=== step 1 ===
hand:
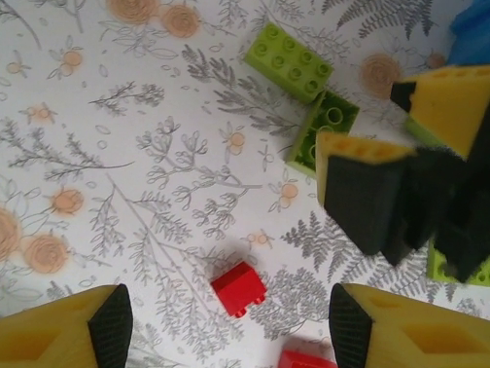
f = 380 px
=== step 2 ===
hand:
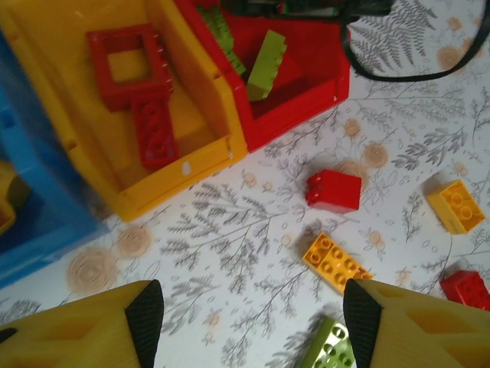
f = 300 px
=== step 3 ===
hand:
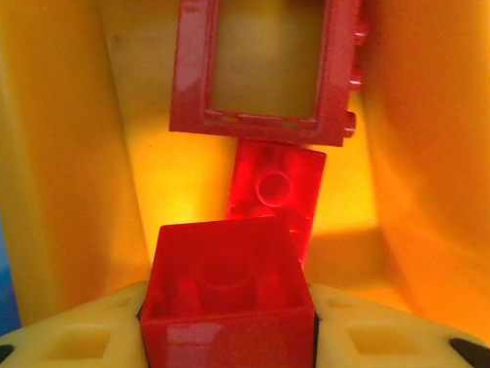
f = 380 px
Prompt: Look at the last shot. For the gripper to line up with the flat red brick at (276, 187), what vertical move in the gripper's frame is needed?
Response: up by 0.006 m

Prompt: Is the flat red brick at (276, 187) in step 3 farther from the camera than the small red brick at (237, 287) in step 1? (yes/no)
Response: no

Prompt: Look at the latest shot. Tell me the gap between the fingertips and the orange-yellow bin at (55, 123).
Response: 0.063 m

